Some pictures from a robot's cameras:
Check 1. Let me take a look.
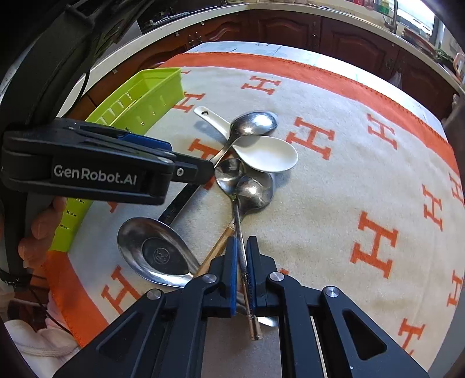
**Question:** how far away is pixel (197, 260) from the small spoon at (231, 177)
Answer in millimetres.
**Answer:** Around 72 mm, point to point.

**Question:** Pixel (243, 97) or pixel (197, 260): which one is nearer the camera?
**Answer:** pixel (197, 260)

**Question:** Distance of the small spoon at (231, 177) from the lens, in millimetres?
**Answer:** Somewhere near 148 mm.

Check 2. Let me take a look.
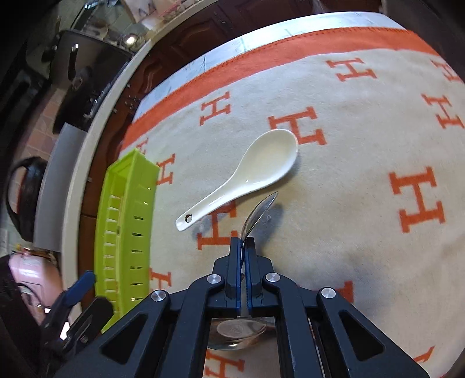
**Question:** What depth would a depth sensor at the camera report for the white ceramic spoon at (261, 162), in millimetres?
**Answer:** Maybe 145 mm.

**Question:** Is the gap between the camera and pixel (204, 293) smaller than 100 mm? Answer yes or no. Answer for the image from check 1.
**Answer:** yes

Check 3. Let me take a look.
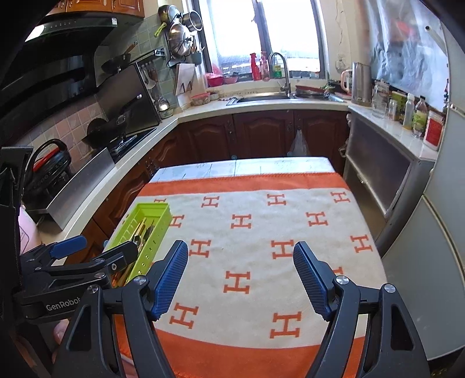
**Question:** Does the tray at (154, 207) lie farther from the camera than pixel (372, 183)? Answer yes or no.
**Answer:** no

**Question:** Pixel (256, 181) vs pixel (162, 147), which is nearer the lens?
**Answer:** Pixel (256, 181), I think.

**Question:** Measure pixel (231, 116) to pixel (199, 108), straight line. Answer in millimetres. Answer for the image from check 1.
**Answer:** Just about 38 mm.

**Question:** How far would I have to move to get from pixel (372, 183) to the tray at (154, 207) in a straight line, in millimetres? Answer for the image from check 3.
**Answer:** It comes to 935 mm.

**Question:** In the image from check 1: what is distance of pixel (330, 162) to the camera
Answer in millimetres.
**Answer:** 147 mm.

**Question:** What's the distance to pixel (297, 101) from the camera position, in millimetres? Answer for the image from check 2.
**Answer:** Looks like 149 mm.

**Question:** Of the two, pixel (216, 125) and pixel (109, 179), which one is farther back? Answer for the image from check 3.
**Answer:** Pixel (216, 125) lies farther out.

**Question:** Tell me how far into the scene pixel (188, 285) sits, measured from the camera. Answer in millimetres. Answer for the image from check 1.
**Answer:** Depth: 71 mm.

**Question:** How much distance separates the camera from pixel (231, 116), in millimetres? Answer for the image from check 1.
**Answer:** About 186 mm from the camera.

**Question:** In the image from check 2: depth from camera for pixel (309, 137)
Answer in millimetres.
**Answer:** Its depth is about 135 mm.

